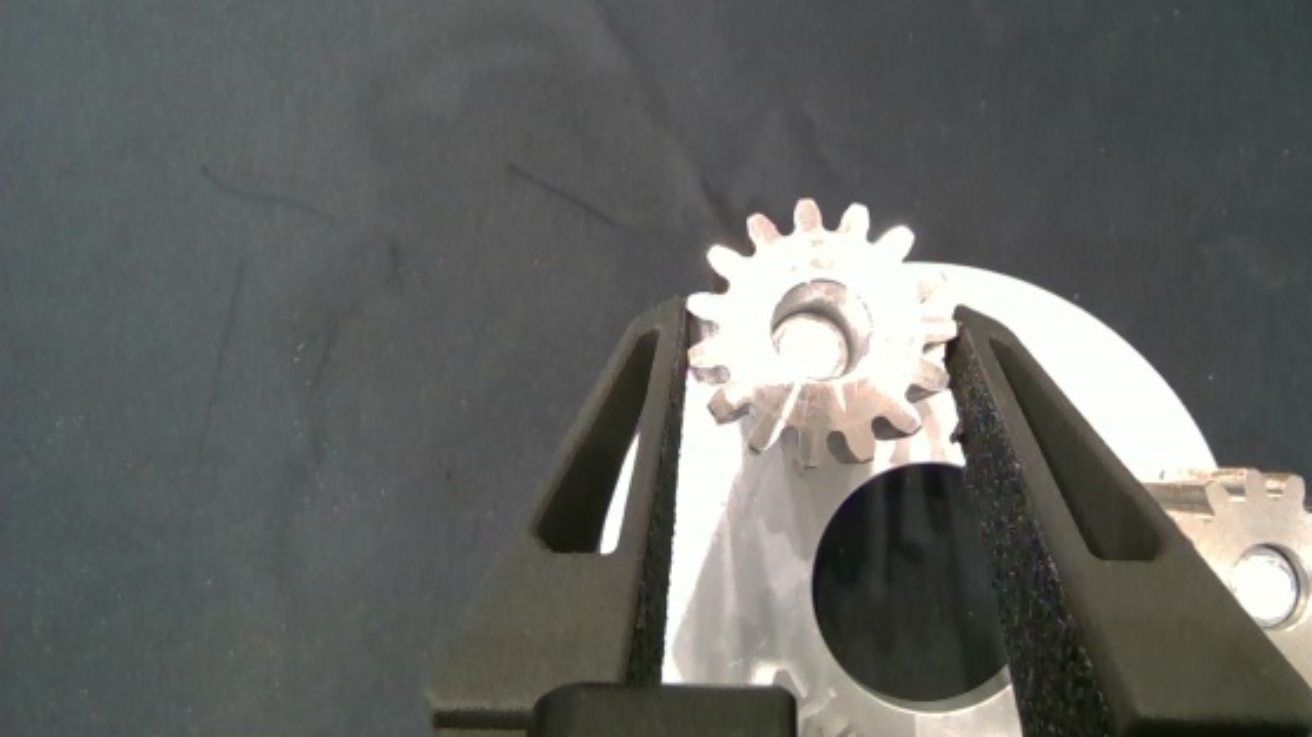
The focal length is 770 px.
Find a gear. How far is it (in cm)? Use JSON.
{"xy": [830, 328], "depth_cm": 12.2}
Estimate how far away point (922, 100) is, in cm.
18.7
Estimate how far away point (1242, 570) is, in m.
0.13
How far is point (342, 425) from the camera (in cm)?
16.4
